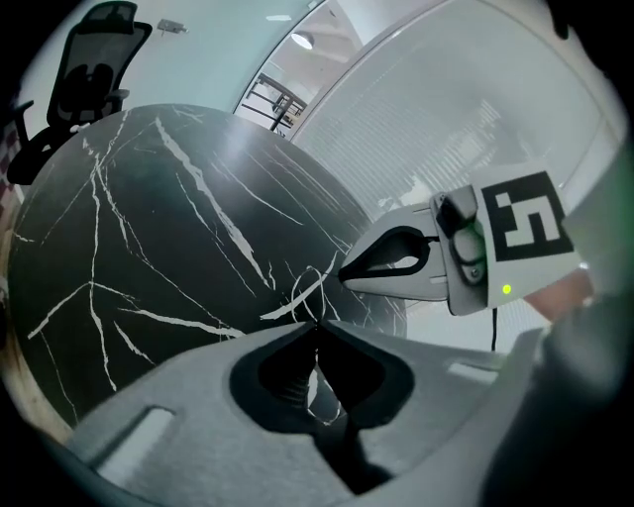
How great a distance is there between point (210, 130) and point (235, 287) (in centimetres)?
34.4

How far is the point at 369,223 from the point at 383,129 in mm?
436

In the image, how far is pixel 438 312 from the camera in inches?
20.83

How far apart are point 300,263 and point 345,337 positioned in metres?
0.123

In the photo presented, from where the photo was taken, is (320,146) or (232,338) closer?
(232,338)

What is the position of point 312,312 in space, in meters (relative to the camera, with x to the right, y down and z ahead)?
(-0.004, 0.069, 0.158)

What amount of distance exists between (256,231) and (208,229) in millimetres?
54

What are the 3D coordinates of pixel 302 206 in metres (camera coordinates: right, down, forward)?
(-0.026, -0.084, 0.280)

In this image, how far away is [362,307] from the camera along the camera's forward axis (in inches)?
8.67

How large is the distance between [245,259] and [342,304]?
0.447ft

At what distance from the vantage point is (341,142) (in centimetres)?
62.0

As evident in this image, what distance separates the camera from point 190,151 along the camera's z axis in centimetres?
16.3

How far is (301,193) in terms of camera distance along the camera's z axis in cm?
31.0

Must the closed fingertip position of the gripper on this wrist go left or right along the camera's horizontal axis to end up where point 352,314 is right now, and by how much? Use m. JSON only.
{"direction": "right", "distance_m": 0.043}

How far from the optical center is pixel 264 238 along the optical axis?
0.571 feet

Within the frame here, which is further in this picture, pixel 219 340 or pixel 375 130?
pixel 375 130

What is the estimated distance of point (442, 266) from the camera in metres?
0.100

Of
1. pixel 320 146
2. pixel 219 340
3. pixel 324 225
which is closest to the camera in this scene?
pixel 219 340

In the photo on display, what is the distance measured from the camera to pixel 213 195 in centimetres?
15.6

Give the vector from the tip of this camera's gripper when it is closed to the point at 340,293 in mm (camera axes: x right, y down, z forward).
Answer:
(27, 9, 97)

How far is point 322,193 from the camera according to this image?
1.289 ft

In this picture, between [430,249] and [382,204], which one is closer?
[430,249]

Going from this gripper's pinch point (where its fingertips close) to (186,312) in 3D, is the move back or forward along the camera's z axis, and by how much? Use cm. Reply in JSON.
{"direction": "back", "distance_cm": 2.6}

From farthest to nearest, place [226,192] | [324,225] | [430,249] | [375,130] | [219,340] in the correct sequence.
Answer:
1. [375,130]
2. [324,225]
3. [226,192]
4. [430,249]
5. [219,340]

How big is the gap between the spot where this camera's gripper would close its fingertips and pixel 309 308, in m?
0.053

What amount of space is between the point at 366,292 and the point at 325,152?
2.469ft

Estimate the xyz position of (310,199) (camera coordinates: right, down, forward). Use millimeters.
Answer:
(-12, -112, 321)
